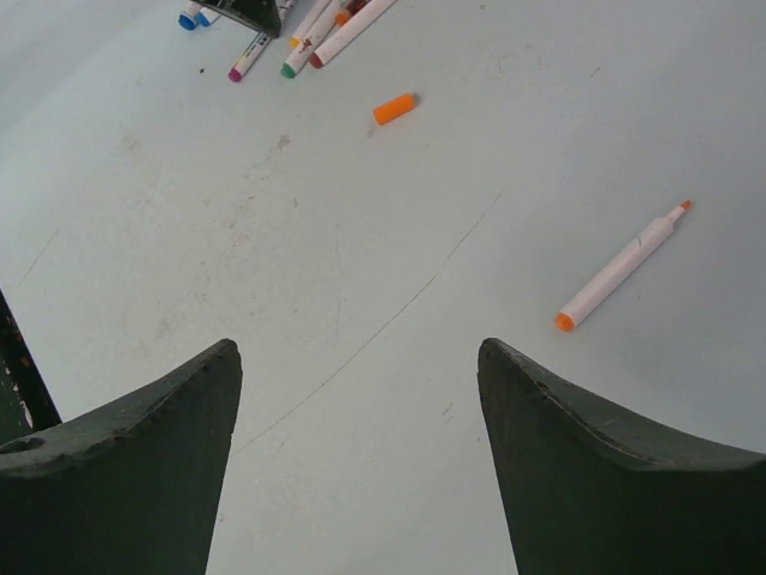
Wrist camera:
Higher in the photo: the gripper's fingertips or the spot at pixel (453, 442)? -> the gripper's fingertips
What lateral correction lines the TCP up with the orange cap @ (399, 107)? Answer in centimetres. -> right: 3.0 centimeters
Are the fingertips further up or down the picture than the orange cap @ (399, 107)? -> down
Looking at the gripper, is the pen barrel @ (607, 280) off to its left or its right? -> right
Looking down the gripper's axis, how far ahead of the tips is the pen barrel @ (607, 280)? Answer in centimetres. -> 12.1 centimeters
